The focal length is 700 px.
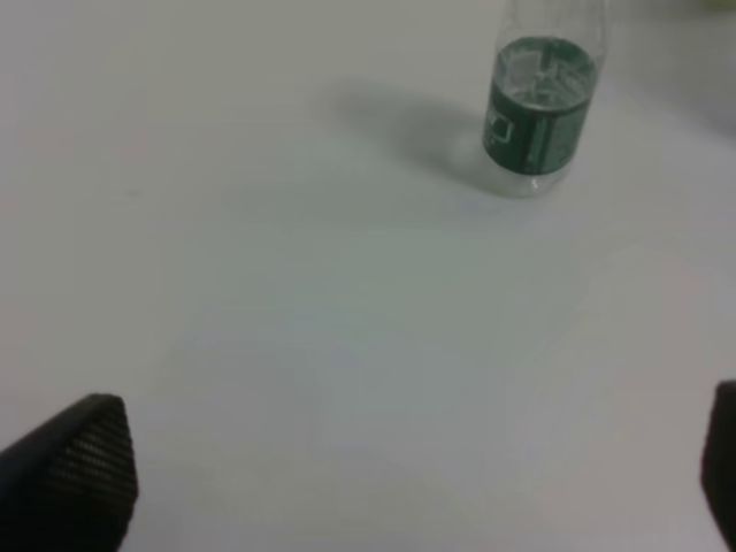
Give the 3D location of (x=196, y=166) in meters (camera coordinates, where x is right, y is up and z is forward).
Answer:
(-0.110, 0.070, 0.432)

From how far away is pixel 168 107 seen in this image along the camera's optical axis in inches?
18.19

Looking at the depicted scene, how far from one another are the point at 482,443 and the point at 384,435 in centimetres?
4.6

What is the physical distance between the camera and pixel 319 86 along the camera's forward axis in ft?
1.56

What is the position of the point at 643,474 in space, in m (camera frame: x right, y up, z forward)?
(0.122, -0.088, 0.320)

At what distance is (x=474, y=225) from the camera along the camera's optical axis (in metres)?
0.41

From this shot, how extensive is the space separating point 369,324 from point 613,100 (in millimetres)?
238

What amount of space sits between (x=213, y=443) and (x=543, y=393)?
16.0 cm

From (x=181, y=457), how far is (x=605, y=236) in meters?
0.26

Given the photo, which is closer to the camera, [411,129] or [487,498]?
[487,498]

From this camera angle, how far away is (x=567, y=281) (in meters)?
0.38

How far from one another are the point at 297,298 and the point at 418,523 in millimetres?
134

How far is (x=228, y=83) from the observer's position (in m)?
0.48

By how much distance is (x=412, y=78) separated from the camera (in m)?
0.48

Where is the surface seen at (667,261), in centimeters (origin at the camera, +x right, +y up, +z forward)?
(16.3, 1.0, 39.0)

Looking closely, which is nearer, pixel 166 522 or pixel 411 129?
pixel 166 522

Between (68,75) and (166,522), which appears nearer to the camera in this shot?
(166,522)

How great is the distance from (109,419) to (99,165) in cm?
34.9

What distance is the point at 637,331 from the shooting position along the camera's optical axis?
36.4 cm

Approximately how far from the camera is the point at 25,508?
96 mm

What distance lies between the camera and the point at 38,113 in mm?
459
